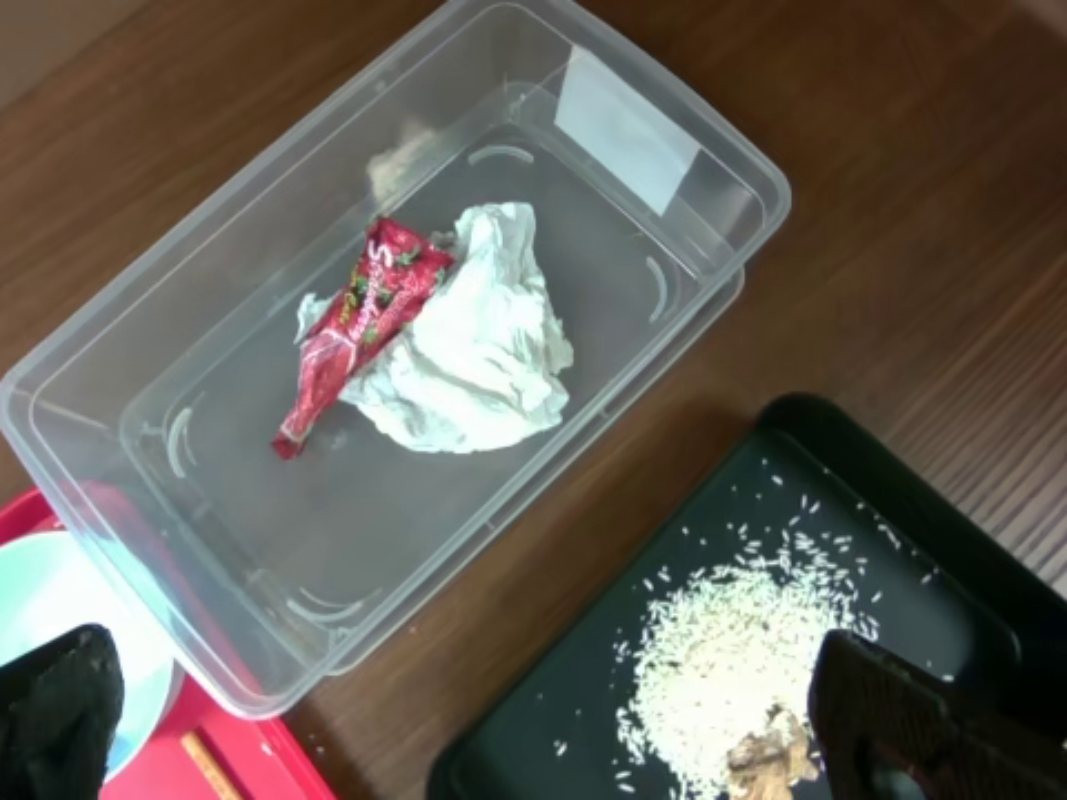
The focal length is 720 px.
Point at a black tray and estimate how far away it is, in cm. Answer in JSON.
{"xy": [983, 625], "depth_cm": 36.1}
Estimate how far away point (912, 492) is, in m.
0.353
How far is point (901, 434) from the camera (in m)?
0.387
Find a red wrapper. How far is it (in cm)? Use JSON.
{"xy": [399, 270], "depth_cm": 38.0}
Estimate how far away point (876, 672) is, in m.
0.081
